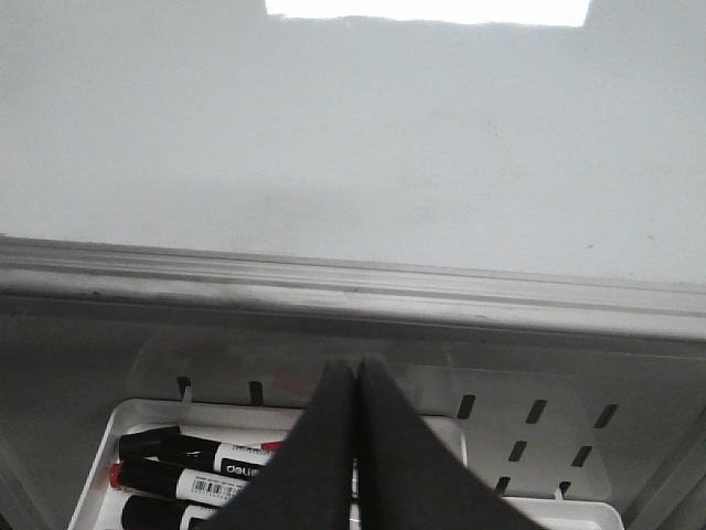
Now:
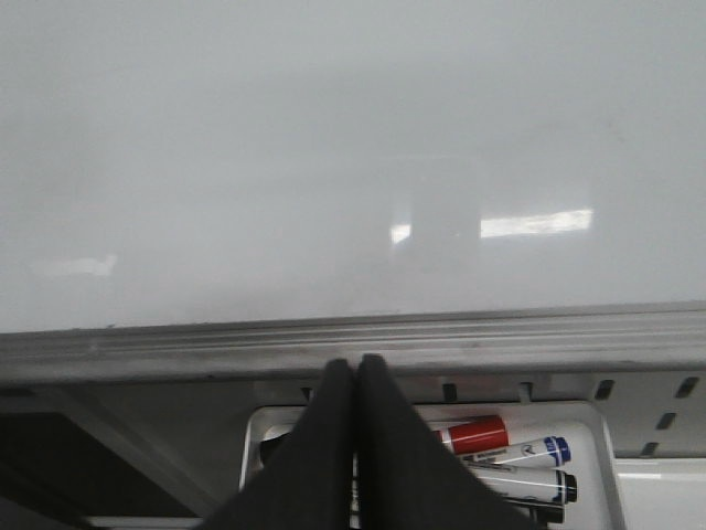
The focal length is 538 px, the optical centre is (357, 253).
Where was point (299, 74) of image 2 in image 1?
[238, 36]
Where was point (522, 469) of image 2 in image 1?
hidden
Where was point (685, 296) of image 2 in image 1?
[531, 269]
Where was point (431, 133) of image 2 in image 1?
[344, 105]
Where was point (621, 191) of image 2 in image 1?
[489, 178]
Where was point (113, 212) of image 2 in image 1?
[30, 125]
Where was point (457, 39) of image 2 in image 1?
[375, 34]
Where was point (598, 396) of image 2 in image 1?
[460, 415]
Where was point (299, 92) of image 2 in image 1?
[235, 50]
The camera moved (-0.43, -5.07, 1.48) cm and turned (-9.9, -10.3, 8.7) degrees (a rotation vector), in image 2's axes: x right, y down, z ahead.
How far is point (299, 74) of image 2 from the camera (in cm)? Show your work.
In image 1: (238, 36)
Lens distortion: small
Corrected for the turn = (238, 36) rotated by (9.9, 10.3, -8.7) degrees = (290, -57)
Disparity in y = -57 − 74 = -131 px
Pixels from centre = -57 − 253 = -310 px
Depth = (focal length × move down − pixels from centre × move ahead) / disparity = (538 × (-5.07) − (-310) × 1.48) / (-131) = (-2727.66 − (-458.8)) / (-131) = -2268.86 / (-131) = 17.3 cm
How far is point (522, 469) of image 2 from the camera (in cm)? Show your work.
In image 1: hidden, so can't triangulate
Depth by eye ≈ 27.6 cm
